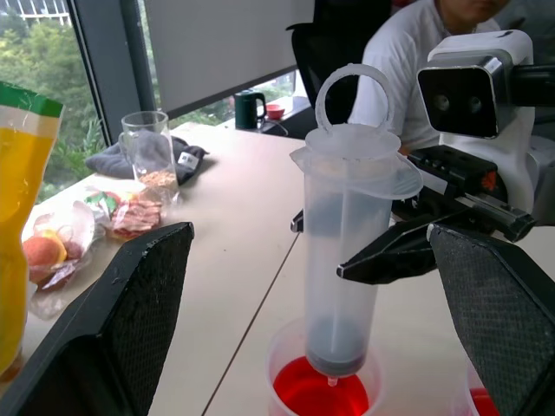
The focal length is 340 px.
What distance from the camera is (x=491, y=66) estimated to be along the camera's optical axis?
5.96 inches

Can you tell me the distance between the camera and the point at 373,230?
0.157m

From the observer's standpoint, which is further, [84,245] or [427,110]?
[84,245]

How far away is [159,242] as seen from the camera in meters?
0.080

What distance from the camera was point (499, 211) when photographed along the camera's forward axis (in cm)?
16.1

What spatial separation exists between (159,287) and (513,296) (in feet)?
0.243

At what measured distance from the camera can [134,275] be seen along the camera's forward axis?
0.224ft

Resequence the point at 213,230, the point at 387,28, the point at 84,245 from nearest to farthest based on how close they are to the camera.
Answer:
the point at 84,245 < the point at 213,230 < the point at 387,28

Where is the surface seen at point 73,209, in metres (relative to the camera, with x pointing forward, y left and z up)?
(0.418, 0.253, 0.000)

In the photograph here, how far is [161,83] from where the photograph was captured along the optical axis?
0.924 meters

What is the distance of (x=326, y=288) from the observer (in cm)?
18.1

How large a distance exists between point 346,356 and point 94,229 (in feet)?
1.120

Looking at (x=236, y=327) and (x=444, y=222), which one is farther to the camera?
(x=236, y=327)

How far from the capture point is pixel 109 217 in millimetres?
435

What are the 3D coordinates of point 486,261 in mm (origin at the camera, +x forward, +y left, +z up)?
(76, -46, -12)

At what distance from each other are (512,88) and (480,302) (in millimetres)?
129

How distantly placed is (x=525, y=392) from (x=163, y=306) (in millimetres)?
74

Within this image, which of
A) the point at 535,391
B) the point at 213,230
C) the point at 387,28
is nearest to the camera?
the point at 535,391

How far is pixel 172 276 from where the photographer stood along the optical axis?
3.32 inches

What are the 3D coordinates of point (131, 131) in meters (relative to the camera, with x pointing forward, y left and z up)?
(0.473, 0.205, 0.109)

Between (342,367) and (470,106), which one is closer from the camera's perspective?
(470,106)

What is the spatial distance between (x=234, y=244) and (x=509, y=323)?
387 millimetres

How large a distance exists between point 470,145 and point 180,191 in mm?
445
